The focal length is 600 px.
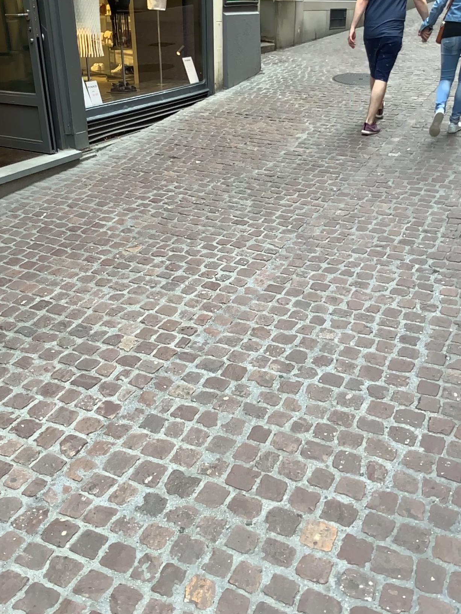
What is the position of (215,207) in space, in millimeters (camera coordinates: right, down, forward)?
(-107, -701, 4234)

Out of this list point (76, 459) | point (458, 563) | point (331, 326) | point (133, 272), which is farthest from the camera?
point (133, 272)

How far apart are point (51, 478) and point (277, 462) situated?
31.0 inches

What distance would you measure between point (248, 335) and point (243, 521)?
3.56ft

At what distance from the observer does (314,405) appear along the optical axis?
2.37m

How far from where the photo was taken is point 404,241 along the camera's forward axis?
3665 millimetres

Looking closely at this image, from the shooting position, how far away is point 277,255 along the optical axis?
3556mm

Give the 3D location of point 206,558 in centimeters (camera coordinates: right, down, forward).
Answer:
(-7, 74, 178)

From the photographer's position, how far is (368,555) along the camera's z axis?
1.77 meters

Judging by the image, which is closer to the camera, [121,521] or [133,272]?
[121,521]

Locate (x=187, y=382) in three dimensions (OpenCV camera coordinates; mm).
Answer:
(-184, 321, 2547)

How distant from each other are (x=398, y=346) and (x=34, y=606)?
5.82 ft

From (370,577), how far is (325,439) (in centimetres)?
58

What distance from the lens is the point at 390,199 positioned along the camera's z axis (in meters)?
4.27

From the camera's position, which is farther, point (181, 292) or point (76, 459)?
point (181, 292)

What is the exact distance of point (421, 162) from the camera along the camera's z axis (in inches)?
193

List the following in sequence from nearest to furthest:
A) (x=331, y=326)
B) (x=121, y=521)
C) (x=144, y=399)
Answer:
(x=121, y=521), (x=144, y=399), (x=331, y=326)

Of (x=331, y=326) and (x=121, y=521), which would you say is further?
(x=331, y=326)

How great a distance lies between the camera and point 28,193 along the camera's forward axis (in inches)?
179

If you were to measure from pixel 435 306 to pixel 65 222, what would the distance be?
8.12 ft

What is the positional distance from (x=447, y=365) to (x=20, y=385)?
182 cm

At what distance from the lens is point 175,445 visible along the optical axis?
7.29 feet

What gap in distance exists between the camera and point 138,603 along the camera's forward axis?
65.6 inches
